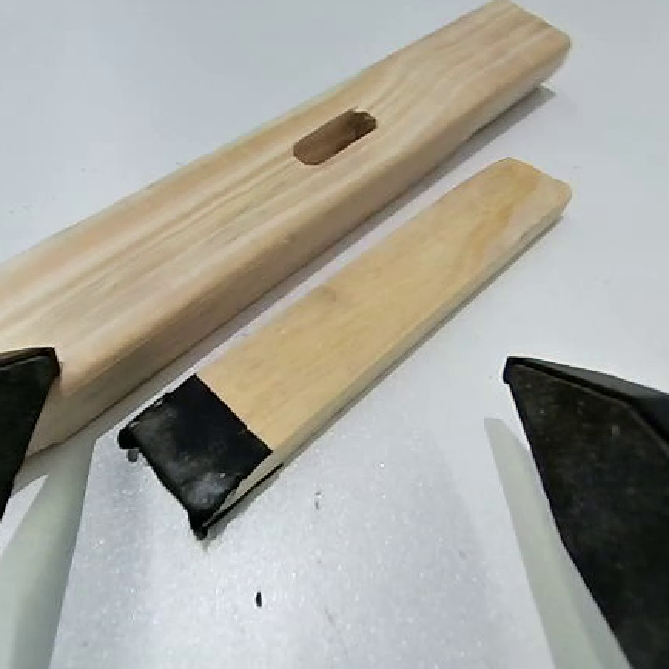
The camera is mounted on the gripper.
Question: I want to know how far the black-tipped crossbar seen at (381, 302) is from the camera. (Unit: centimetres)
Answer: It's about 12.4 centimetres away.

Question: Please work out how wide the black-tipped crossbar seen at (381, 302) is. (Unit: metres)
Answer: Approximately 0.029 metres.

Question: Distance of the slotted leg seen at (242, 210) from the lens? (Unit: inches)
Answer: Approximately 5.1 inches.

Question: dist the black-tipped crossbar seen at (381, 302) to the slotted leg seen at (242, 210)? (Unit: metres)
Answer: Around 0.046 metres, point to point.

